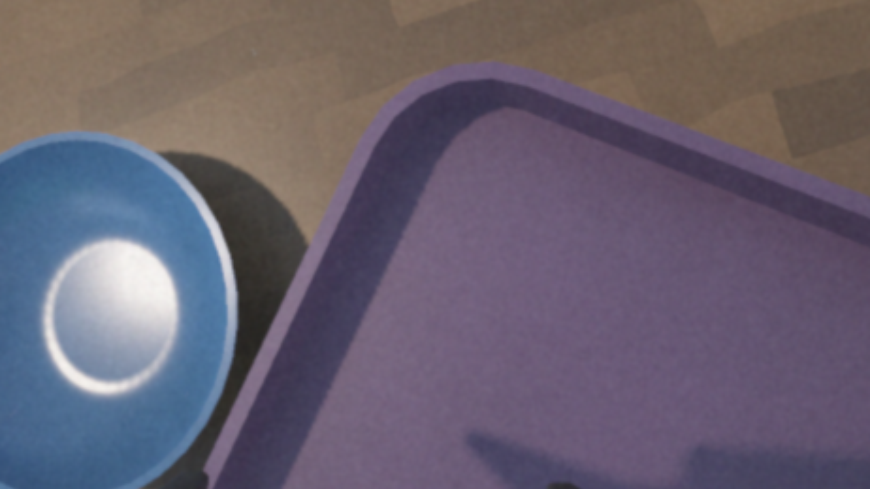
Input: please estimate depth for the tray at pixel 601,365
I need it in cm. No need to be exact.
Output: 22
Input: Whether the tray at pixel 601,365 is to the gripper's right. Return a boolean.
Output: true
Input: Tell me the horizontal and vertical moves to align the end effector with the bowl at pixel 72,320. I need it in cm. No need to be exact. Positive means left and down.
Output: 11, 0
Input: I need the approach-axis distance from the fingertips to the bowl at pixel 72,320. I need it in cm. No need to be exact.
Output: 12
